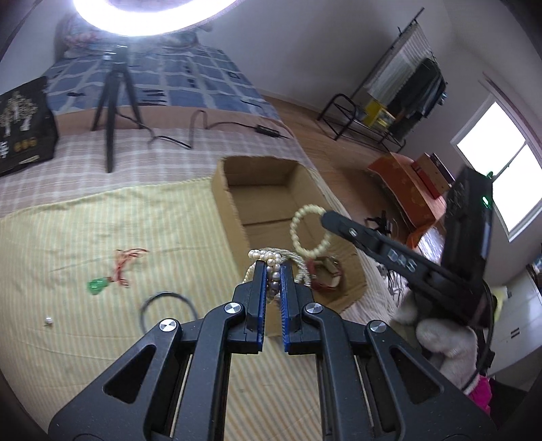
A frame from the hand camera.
Is the cardboard box located at x=234, y=217 less than 20 cm away from where the picture was taken? -> No.
Please estimate how far the cardboard box located at x=234, y=217 lies from pixel x=245, y=122. Use centimeters. -> 36.2
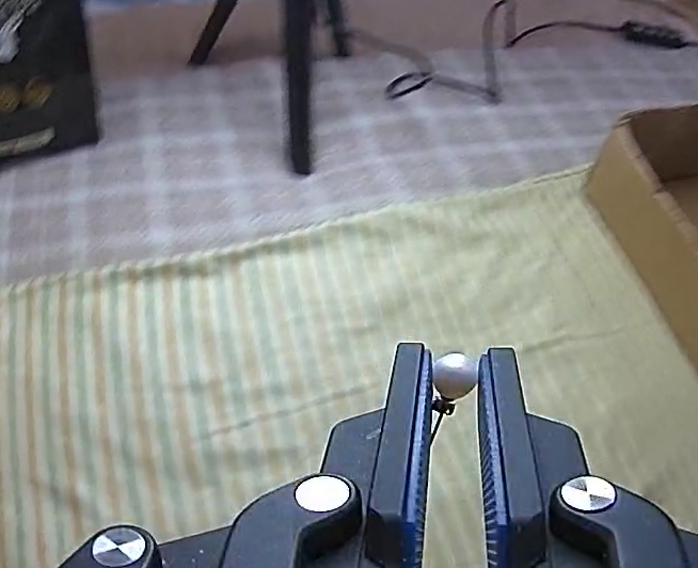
Is the yellow striped cloth located at x=21, y=434 less than 40 cm away from where the picture was taken? -> Yes.
Please estimate how far pixel x=206, y=245 lies from the white pearl earring located at x=454, y=377. Use centimeters. -> 25.6
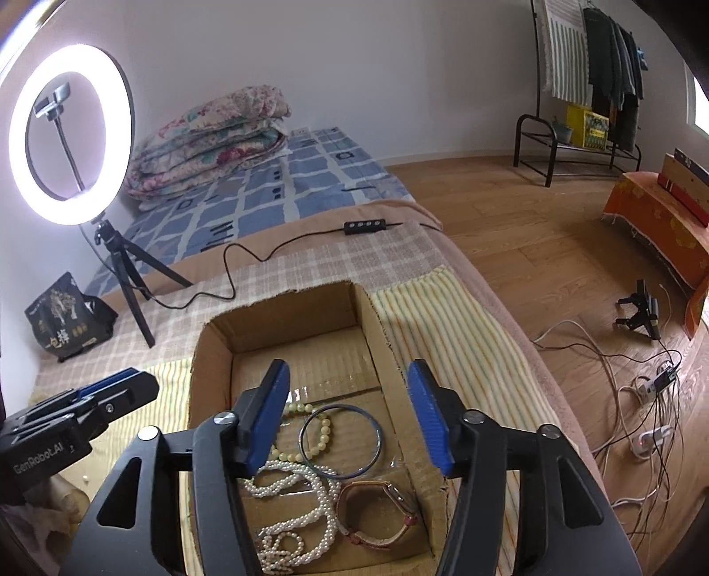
Is the pearls located at x=326, y=503 less than 8.2 cm away from where the picture was taken? -> No.
Please estimate how far the pearls located at x=326, y=503 lies from the pink-strapped watch located at x=381, y=514. Use centimeters. -> 4.3
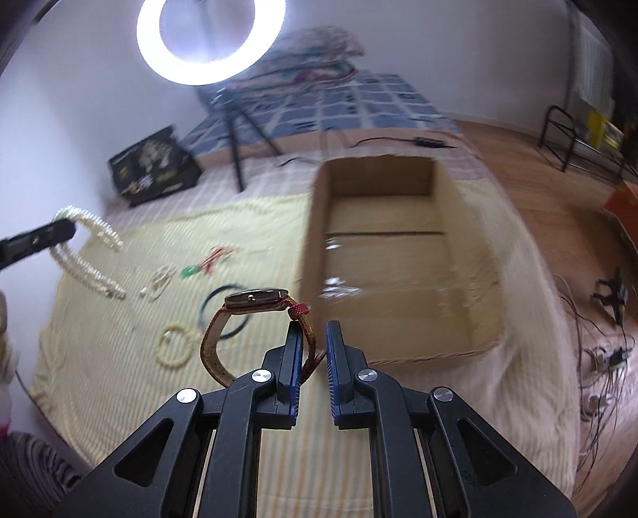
Is the open cardboard box located at x=383, y=255 less than 50 cm away from where the picture was taken? -> Yes.
Please estimate how far pixel x=319, y=253 lies from the open cardboard box located at x=383, y=255. Use centimeters. -> 7.4
